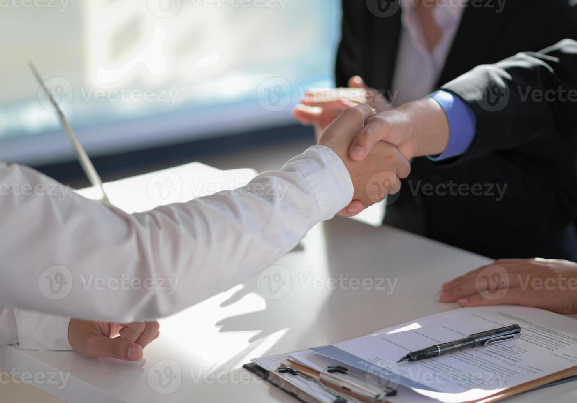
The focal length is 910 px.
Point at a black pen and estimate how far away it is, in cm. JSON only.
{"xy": [467, 343], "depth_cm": 99.8}
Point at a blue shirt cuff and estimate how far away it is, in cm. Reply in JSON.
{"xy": [456, 124], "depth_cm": 126.9}
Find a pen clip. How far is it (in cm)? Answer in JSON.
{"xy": [502, 339], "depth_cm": 101.6}
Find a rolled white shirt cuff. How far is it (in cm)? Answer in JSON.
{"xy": [325, 179], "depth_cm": 101.9}
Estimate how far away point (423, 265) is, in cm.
124.1
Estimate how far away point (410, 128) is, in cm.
124.6
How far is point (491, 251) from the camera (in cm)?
152.4
